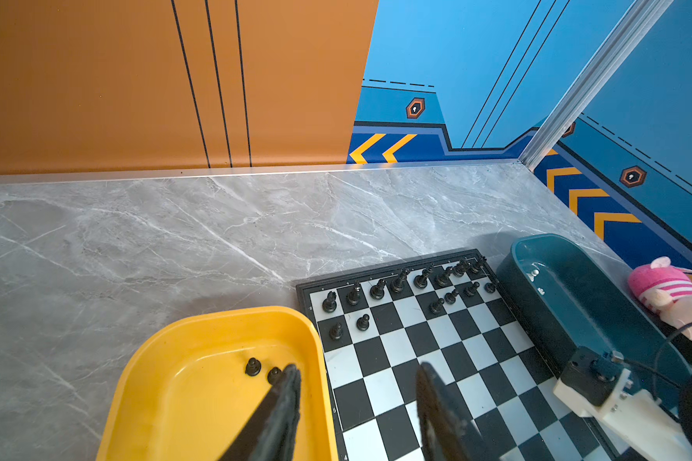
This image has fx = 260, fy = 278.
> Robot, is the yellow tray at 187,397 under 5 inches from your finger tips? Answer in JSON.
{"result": false}
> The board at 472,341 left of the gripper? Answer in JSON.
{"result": false}
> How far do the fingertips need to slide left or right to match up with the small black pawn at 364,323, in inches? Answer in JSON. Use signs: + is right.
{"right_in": 0.4}
